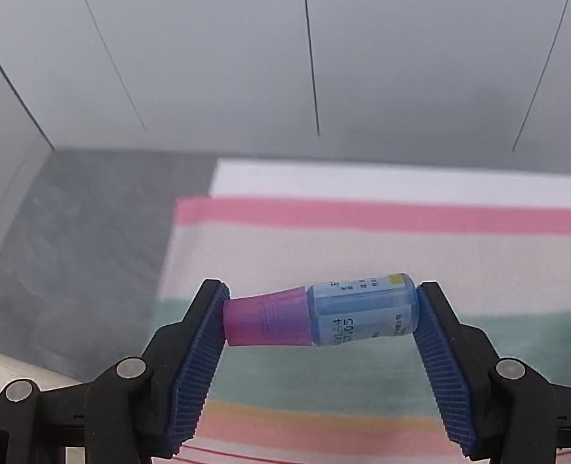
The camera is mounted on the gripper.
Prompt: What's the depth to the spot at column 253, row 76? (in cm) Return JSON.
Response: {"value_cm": 79.1}

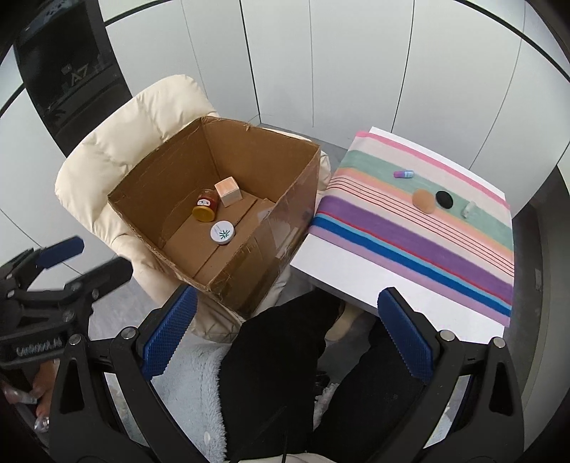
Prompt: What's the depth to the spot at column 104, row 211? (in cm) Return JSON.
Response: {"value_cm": 39.1}

